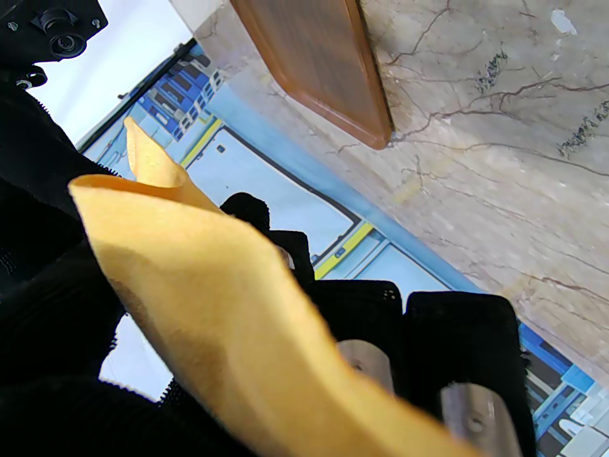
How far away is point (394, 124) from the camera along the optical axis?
331 mm

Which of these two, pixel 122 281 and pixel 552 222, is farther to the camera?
pixel 552 222

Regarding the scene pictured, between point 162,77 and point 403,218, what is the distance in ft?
2.831

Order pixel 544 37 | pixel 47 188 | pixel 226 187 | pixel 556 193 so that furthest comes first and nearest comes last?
pixel 226 187 > pixel 556 193 > pixel 544 37 > pixel 47 188

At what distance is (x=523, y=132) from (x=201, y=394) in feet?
0.736

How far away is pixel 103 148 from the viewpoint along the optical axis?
1.022 m

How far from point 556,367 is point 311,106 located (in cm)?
42.0

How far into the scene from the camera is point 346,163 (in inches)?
21.68

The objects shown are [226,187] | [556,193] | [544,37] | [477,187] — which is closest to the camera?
[544,37]

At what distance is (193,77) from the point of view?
0.974 m

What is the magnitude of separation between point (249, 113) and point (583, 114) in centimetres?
77.7

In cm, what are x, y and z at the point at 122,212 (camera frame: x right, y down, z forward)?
(-4.3, -0.4, 7.9)

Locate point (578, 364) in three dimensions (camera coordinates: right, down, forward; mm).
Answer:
(297, 147, 390)

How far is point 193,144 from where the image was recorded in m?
0.910

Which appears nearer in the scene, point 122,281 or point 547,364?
point 122,281

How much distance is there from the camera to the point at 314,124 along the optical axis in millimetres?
538

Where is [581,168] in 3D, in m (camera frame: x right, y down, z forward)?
(0.148, -0.032, 0.196)

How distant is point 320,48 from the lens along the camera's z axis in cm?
32.5

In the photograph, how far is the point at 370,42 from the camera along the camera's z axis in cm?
26.4

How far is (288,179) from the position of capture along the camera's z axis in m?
0.718

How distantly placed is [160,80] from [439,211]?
0.939 m

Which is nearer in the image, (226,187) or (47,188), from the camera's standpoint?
(47,188)
